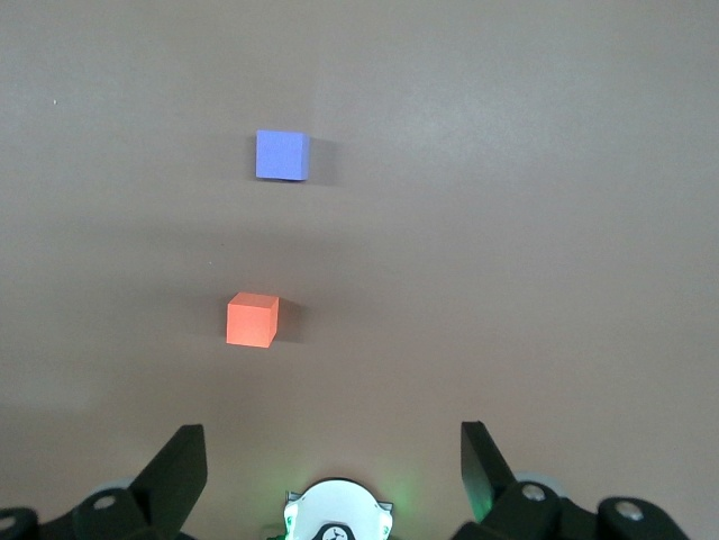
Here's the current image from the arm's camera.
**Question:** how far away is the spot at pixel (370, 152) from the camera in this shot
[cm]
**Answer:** ~62 cm.

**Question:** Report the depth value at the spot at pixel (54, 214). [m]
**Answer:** ~0.66 m.

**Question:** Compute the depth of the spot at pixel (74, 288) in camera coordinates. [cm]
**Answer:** ~69 cm.

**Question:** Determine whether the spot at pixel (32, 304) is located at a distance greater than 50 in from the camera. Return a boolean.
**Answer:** False

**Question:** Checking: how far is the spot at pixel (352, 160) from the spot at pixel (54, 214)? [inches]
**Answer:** ~18 in.

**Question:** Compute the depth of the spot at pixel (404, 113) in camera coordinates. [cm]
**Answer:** ~61 cm.

